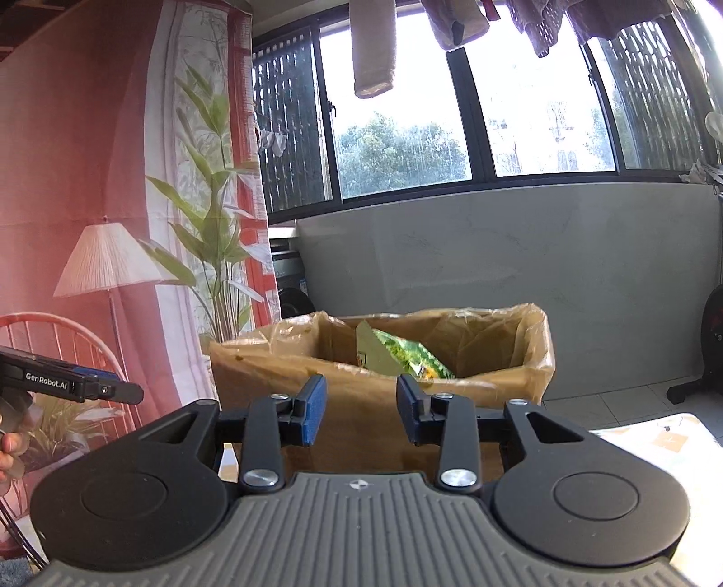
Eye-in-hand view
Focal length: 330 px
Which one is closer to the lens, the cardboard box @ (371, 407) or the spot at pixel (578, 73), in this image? the cardboard box @ (371, 407)
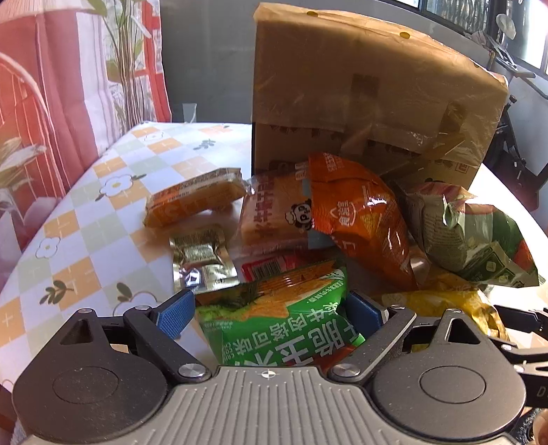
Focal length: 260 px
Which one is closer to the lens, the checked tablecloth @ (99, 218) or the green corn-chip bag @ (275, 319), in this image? the green corn-chip bag
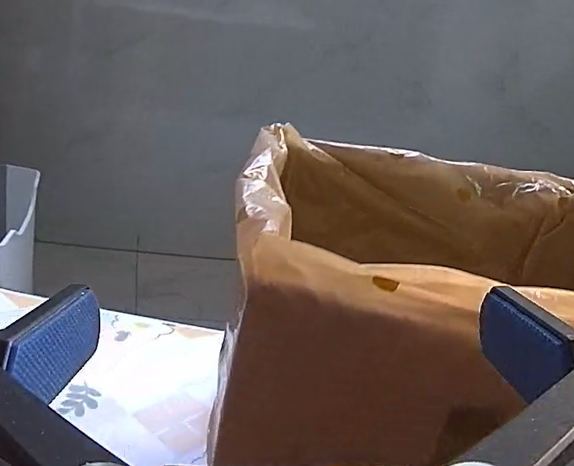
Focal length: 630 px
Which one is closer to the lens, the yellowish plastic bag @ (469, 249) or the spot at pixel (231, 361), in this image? the spot at pixel (231, 361)
